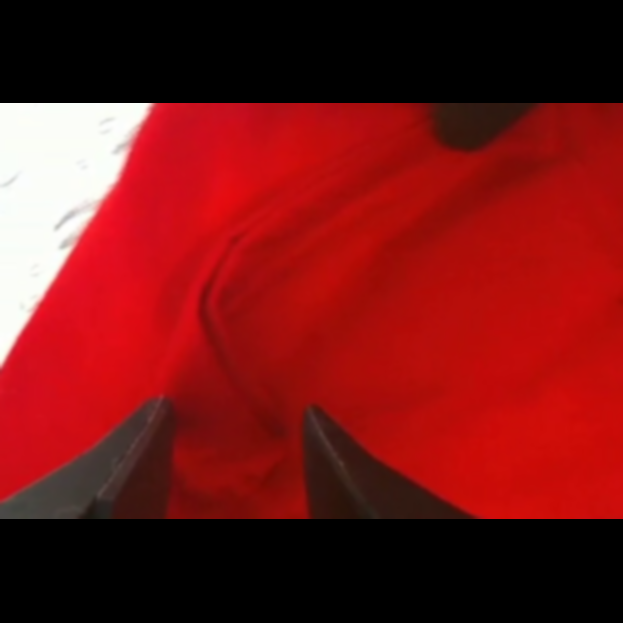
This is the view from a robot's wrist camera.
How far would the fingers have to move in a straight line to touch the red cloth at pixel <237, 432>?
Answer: Looks like 34 mm.
